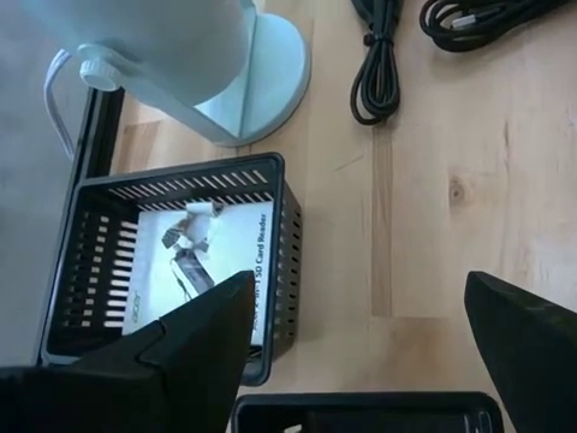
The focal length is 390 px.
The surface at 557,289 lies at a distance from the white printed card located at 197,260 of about 19.8 cm.
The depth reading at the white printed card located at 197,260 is 24.8 cm.
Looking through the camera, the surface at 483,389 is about 17.6 cm away.
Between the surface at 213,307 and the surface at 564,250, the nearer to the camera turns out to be the surface at 213,307.
